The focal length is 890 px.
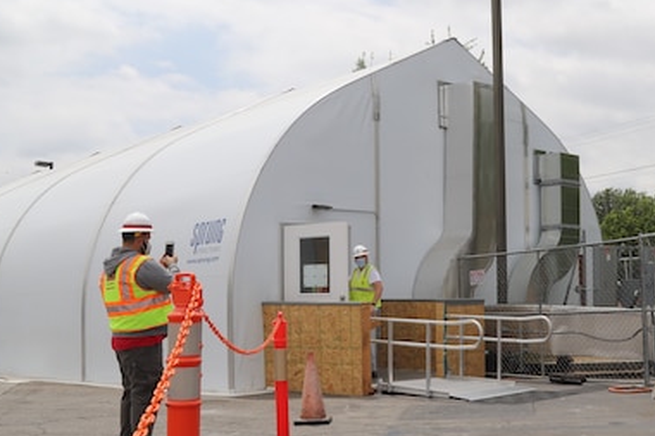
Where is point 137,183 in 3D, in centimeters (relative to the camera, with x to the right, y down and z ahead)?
(-358, -65, 1743)

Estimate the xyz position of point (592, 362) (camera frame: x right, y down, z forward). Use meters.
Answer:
(4.39, 2.41, 14.40)

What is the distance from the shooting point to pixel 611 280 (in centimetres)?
1709

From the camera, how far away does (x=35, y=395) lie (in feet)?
45.6

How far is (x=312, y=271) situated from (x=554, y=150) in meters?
8.21

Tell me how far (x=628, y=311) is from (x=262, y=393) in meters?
5.63

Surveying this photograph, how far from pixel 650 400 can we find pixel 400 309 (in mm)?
4226

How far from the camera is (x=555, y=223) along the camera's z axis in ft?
62.0

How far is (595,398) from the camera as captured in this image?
11403 mm

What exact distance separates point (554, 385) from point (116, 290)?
7883 mm

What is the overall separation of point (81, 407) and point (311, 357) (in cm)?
435

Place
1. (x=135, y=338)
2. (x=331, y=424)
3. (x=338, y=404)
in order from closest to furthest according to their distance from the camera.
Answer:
(x=135, y=338), (x=331, y=424), (x=338, y=404)

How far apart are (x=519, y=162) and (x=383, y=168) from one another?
4130 mm

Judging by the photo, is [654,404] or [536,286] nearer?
[654,404]

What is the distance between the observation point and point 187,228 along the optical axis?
14.8 m

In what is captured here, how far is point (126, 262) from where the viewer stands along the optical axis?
7602 mm

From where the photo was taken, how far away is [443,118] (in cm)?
1719

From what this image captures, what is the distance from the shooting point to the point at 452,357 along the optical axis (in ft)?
45.6

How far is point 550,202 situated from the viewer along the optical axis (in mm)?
19018

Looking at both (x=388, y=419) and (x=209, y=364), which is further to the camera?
(x=209, y=364)

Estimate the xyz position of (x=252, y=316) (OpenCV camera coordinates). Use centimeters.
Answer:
(-110, 148, 1359)

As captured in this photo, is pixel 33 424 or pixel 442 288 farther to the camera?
pixel 442 288

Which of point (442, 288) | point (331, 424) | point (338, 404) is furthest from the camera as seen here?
point (442, 288)
